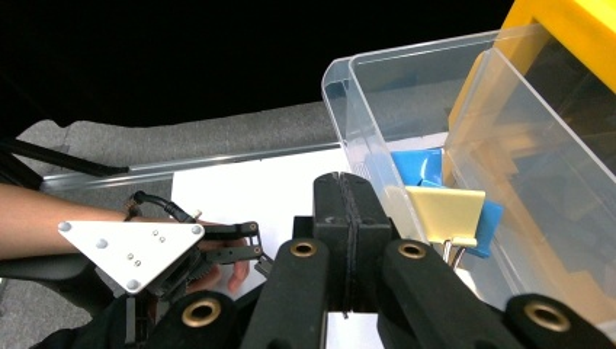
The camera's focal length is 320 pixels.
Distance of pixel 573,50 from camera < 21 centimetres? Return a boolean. true
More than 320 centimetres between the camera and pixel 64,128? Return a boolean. false
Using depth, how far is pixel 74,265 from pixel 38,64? It comes to 85 centimetres.
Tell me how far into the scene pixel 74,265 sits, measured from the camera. Roughly 37 centimetres from the viewpoint.
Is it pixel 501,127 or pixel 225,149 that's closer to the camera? Pixel 501,127, it seems.
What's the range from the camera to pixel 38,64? Pixel 38,64 sits about 91 centimetres away.
